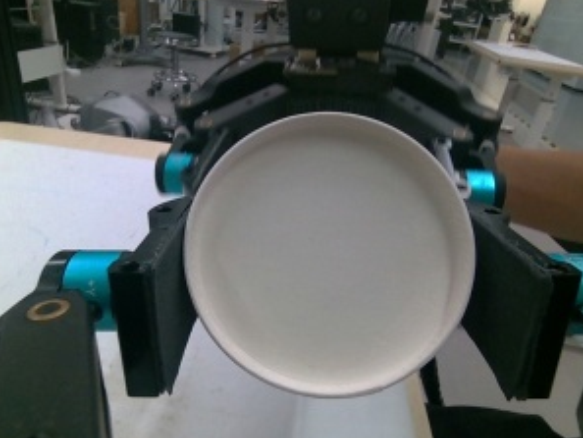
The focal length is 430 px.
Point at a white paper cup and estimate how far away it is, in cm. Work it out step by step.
Location: (328, 246)
Endpoints: (185, 254), (474, 254)
Size in the image = 474 - 185 = 289 px
Real size ≈ 5.9 cm
Depth = focal length × real size / size in the image = 430 × 5.9 / 289 = 8.8 cm
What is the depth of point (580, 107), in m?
4.459
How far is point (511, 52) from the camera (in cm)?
320.6
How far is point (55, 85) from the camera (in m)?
2.477
